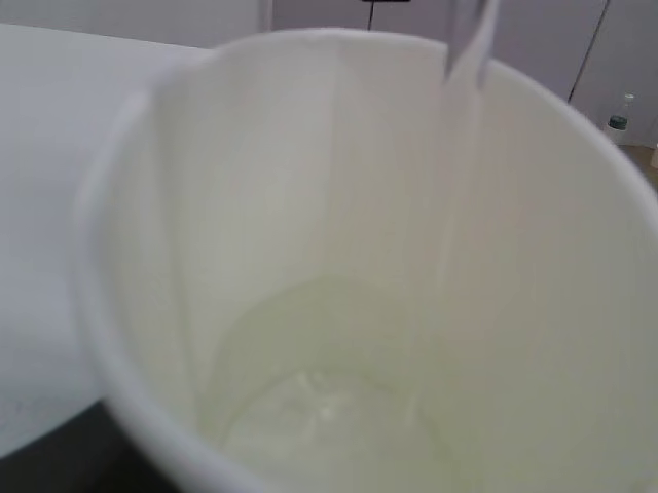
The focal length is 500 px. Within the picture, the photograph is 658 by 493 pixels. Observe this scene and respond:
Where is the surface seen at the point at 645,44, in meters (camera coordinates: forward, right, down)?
(1.102, 0.683, -0.401)

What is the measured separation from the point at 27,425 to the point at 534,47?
3.890 ft

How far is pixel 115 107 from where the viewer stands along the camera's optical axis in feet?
1.219

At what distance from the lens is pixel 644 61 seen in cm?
112.5

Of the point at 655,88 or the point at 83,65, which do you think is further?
the point at 655,88

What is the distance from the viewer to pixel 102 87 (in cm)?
39.6

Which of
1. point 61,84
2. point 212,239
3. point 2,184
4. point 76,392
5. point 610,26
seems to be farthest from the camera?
point 610,26

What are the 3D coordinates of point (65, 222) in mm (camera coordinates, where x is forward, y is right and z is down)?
(262, -135, -4)

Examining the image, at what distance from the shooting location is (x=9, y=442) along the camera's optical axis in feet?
0.557

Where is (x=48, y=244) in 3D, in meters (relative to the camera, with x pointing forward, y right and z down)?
(0.246, -0.135, 0.007)

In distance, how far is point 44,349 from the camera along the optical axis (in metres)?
0.200

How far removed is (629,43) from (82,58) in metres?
1.117

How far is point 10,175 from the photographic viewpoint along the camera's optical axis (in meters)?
0.290

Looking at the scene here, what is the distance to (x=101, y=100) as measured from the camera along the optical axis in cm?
37.8

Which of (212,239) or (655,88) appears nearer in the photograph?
(212,239)

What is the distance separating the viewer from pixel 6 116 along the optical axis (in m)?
0.344

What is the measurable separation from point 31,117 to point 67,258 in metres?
0.159

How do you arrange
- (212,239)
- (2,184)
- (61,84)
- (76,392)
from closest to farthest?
(212,239), (76,392), (2,184), (61,84)

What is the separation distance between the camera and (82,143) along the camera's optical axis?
1.073 ft

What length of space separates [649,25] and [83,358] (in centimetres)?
126.4

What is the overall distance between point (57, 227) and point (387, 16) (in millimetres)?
986

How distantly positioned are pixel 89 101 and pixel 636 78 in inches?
46.91

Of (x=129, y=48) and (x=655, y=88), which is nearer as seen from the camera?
(x=129, y=48)
